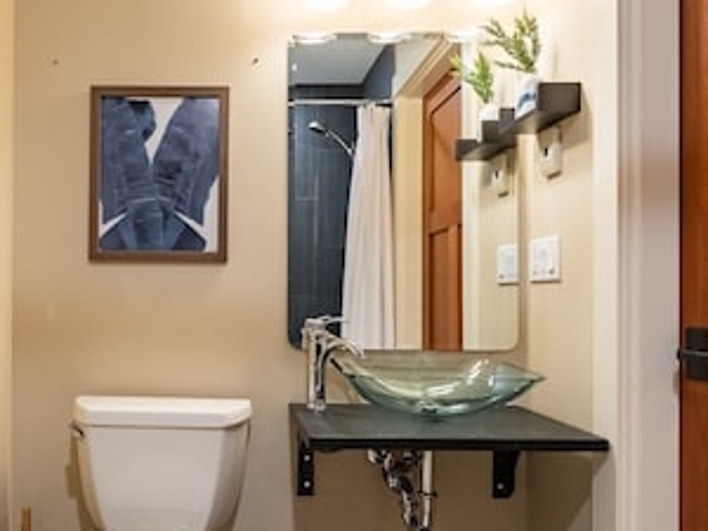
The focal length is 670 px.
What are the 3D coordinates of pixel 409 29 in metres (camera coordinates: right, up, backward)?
(0.14, 0.67, -2.05)

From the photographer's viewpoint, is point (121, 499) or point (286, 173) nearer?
point (121, 499)

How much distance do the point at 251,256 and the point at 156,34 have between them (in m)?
0.70

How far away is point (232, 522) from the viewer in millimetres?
1900

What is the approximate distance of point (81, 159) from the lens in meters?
1.86

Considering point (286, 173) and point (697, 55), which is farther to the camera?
point (286, 173)

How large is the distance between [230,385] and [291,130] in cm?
76

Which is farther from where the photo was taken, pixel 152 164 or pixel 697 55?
pixel 152 164

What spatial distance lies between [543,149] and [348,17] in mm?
660

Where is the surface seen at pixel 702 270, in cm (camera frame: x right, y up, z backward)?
(67, -1, -153)

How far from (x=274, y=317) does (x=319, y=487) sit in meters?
0.51

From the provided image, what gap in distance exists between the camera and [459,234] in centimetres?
202

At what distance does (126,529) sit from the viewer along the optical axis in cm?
162

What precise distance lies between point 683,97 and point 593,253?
36 cm

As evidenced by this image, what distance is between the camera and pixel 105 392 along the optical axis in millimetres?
1832

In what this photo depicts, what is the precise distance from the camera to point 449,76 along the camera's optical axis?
2050 mm

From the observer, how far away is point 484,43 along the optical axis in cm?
205

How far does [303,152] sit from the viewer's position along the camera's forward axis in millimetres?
1962

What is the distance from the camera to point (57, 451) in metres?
1.81

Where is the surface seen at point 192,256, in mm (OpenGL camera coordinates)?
(-474, 27, -1901)

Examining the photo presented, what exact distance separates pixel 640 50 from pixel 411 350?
0.90 metres
